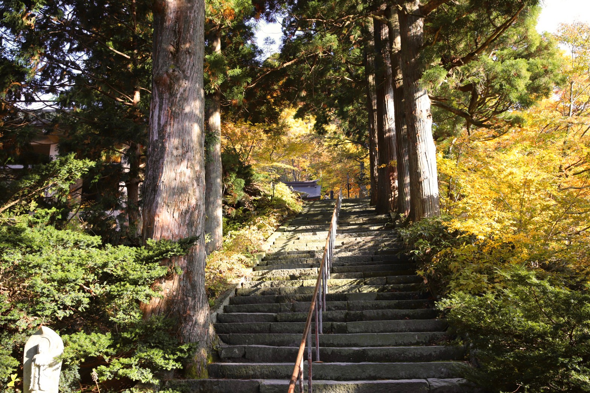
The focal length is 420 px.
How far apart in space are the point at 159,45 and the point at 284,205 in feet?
29.9

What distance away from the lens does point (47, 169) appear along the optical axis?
5820mm

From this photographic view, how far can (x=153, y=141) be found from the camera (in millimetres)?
6180

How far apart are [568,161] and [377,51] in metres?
6.22

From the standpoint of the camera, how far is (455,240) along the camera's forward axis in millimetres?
7297

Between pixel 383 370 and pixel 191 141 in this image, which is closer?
pixel 383 370

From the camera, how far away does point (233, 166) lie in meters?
12.6

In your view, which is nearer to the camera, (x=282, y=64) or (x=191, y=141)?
(x=191, y=141)

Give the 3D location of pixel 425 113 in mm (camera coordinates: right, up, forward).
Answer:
(2716, 1741, 8867)

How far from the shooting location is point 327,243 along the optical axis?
7762 mm

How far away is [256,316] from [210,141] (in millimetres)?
4320

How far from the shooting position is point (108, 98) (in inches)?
387

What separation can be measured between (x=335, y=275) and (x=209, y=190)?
3.88 metres

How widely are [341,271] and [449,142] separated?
762cm

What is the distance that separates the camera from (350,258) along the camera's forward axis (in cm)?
923

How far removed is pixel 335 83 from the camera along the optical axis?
1488cm

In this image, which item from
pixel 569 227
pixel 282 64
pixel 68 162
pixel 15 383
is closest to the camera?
pixel 15 383

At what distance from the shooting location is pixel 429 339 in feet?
19.8

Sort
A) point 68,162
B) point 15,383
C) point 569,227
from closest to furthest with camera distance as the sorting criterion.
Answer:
point 15,383
point 68,162
point 569,227

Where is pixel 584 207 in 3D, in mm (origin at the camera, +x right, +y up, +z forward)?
(4504, -178, 6594)

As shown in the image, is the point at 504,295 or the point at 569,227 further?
the point at 569,227

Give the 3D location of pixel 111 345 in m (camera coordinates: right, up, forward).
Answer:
(-2.26, -1.84, 5.24)

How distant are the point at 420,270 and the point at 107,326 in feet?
16.3
